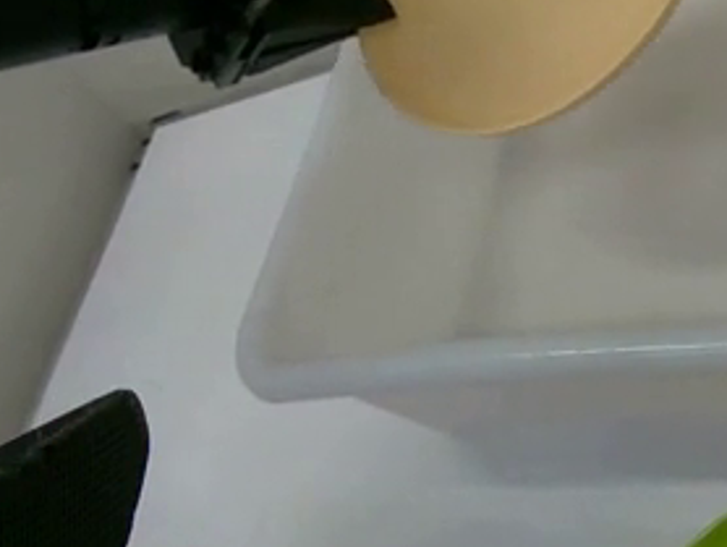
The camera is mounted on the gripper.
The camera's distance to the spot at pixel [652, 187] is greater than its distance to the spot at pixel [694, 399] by 84 mm.
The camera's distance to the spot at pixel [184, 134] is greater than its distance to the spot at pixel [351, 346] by 422 mm.
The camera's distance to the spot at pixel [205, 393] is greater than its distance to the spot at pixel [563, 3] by 311 mm.
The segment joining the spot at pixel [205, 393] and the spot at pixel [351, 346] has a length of 229 mm.
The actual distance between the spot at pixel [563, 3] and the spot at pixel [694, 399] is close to 199 mm.
